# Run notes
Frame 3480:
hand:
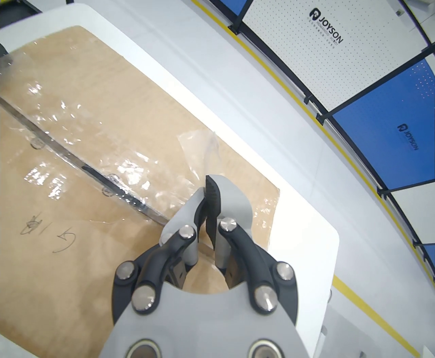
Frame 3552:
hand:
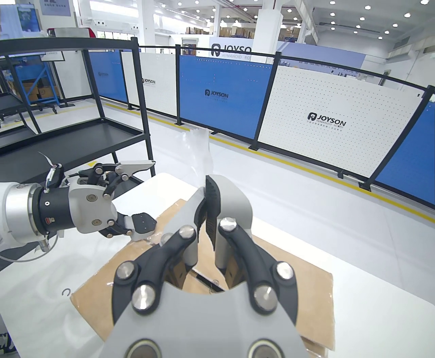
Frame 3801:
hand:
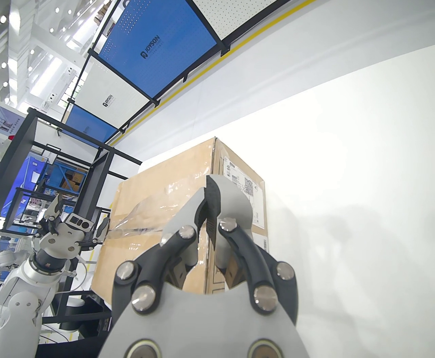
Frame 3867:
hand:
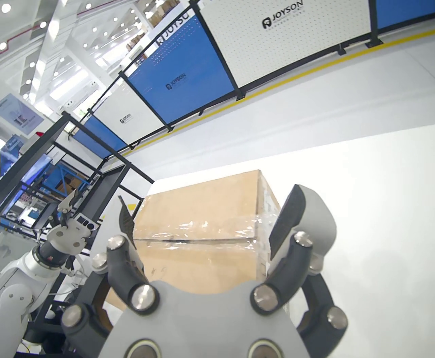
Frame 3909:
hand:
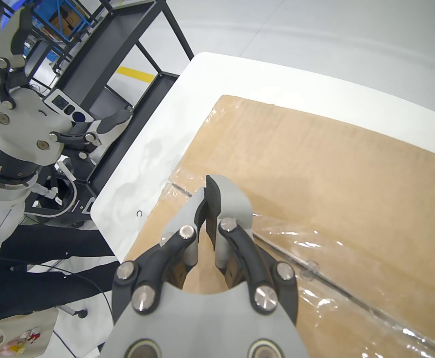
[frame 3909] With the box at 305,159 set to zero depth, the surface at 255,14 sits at 43.2 inches.
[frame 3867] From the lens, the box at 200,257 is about 9.2 inches away.
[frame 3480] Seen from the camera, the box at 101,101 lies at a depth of 6.0 inches.
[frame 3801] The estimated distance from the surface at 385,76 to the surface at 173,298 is 16.5 inches.
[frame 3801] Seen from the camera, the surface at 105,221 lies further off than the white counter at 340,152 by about 4.4 inches.
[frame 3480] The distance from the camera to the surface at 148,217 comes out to 5.6 inches.
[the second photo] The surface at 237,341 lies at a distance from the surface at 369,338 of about 19.8 inches.
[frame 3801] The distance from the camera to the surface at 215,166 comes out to 8.8 inches.
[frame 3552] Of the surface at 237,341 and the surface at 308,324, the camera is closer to the surface at 237,341.
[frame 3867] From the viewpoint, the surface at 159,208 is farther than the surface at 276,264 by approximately 11.2 inches.
